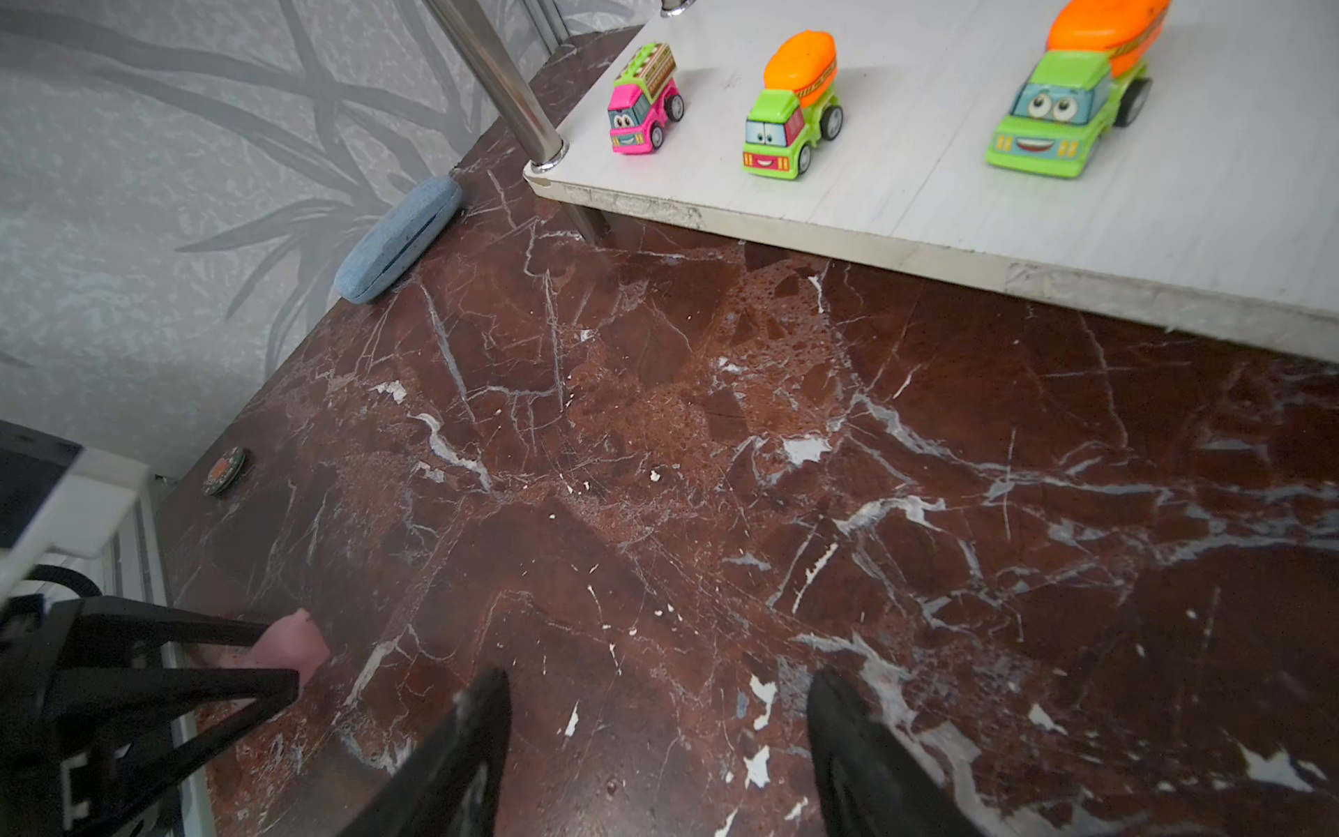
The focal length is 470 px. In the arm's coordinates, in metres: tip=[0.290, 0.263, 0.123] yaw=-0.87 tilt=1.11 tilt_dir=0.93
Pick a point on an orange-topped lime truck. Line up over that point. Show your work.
Orange-topped lime truck: pixel (1085, 91)
Spot straight below the gripper: (770, 723)
Error right in the picture ≈ 0.139 m
Error up in the picture ≈ 0.144 m
Picture right, in the arm's axes = (cos(yaw), sin(yaw)) = (cos(-0.87), sin(-0.87)) = (0.645, -0.764)
Picture up, in the arm's axes = (-sin(yaw), cos(yaw)) = (0.764, 0.645)
Move = error right * picture right + error up * picture up = 0.139 * (0.645, -0.764) + 0.144 * (0.764, 0.645) = (0.200, -0.013) m
New position = tip + move = (0.290, 0.263) + (0.200, -0.013) = (0.490, 0.250) m
Distance to move = sqrt(0.200^2 + (-0.013)^2) = 0.200 m
Already lined up (within 0.02 m)? 0.200 >= 0.02, so no
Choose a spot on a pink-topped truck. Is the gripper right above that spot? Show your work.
Pink-topped truck: pixel (644, 102)
Spot straight below the gripper: (770, 723)
Error right in the picture ≈ -0.008 m
Error up in the picture ≈ 0.275 m
Picture right, in the arm's axes = (cos(yaw), sin(yaw)) = (cos(-0.87), sin(-0.87)) = (0.645, -0.764)
Picture up, in the arm's axes = (-sin(yaw), cos(yaw)) = (0.764, 0.645)
Move = error right * picture right + error up * picture up = -0.008 * (0.645, -0.764) + 0.275 * (0.764, 0.645) = (0.205, 0.183) m
New position = tip + move = (0.290, 0.263) + (0.205, 0.183) = (0.495, 0.446) m
Distance to move = sqrt(0.205^2 + 0.183^2) = 0.275 m
Lined up (within 0.02 m)? 0.275 >= 0.02, so no
